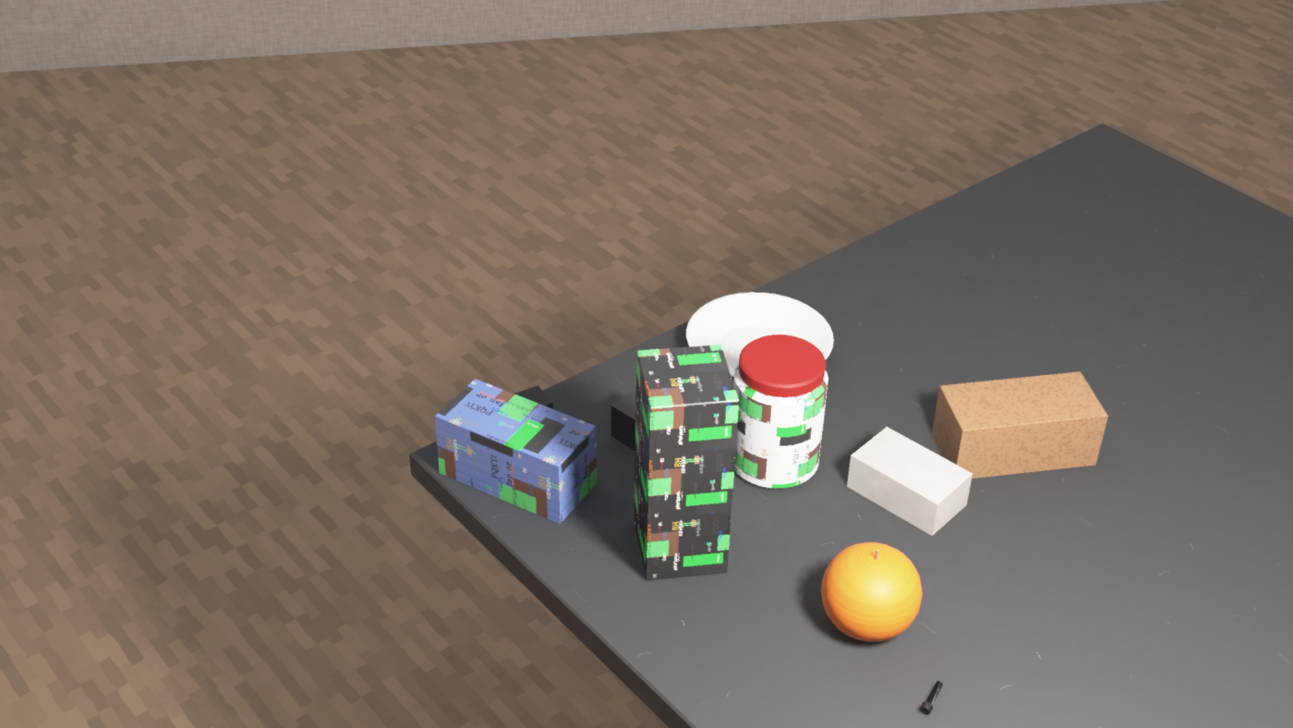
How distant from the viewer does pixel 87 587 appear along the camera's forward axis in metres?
2.32

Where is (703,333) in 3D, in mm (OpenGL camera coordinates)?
(58, 31, -1635)

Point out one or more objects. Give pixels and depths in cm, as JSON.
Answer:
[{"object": "box", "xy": [516, 450], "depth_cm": 140.6}]

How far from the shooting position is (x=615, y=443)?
1.52 metres

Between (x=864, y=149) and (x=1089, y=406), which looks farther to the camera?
(x=864, y=149)

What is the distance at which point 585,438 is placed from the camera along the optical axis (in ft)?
4.66

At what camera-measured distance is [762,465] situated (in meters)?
1.45

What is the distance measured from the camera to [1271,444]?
1.53m

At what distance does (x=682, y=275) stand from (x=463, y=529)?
0.76 meters

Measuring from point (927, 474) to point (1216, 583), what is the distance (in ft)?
0.86

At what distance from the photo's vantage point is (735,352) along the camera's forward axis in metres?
1.63

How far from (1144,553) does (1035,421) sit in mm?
150

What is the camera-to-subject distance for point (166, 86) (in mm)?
3496

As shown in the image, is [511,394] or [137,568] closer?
[511,394]

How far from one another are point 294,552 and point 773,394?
3.917ft

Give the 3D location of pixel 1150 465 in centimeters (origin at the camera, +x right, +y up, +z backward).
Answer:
(47.4, -9.5, -150.8)

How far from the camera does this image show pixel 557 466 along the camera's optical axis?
4.558ft

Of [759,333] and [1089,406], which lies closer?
[1089,406]
